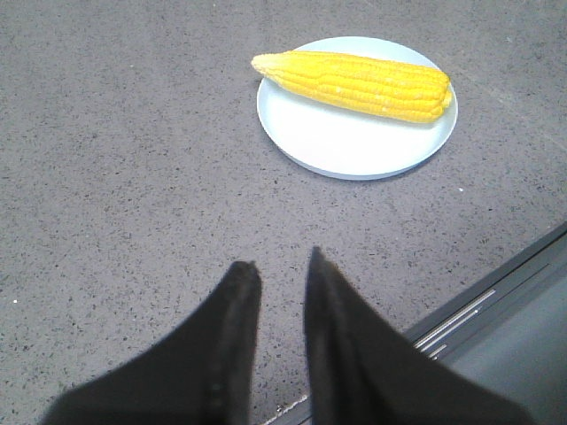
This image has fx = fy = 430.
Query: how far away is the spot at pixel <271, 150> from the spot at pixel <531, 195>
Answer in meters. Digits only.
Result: 0.221
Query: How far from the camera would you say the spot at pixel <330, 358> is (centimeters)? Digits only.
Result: 8.7
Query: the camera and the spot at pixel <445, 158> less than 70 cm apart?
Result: Yes.
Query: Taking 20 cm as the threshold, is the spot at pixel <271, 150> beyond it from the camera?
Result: Yes.
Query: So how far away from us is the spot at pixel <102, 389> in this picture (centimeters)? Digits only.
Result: 6.2
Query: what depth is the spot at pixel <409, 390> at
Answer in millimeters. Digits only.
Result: 64
